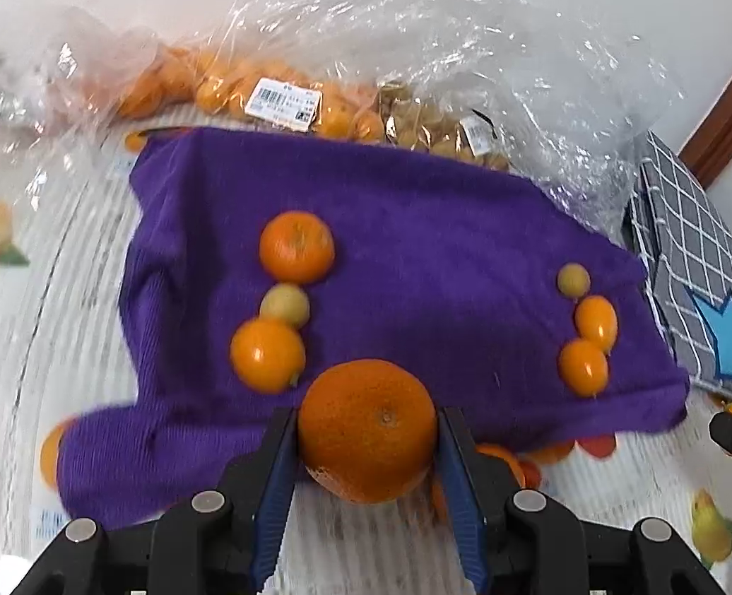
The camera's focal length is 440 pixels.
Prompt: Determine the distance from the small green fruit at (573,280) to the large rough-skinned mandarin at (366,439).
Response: 25 cm.

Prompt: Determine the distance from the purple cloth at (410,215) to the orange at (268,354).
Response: 17 cm.

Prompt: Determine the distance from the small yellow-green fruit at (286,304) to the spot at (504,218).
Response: 22 cm.

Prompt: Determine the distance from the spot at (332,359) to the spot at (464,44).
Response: 31 cm.

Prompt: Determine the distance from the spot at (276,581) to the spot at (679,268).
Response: 45 cm.

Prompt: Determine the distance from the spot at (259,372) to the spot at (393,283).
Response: 11 cm.

